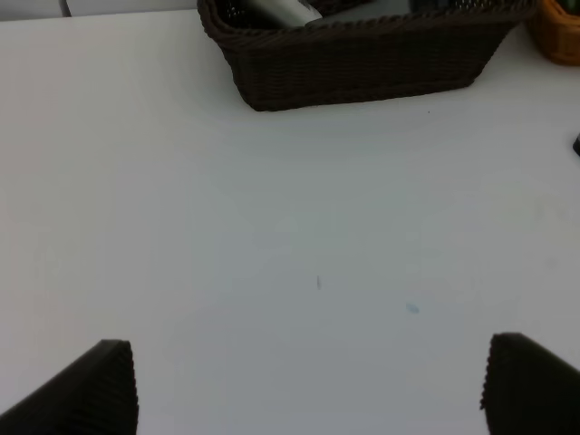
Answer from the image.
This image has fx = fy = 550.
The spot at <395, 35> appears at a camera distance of 47.8 centimeters.
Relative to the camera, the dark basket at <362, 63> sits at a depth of 50.4 centimeters.
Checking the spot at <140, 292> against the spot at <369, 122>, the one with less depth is the spot at <140, 292>.
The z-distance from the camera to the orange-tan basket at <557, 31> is 55.2 centimeters.
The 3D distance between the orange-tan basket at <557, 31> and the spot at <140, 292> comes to 47.0 centimeters.
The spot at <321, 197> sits 48.2 centimeters from the camera.
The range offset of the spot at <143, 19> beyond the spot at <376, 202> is 14.3 centimeters.
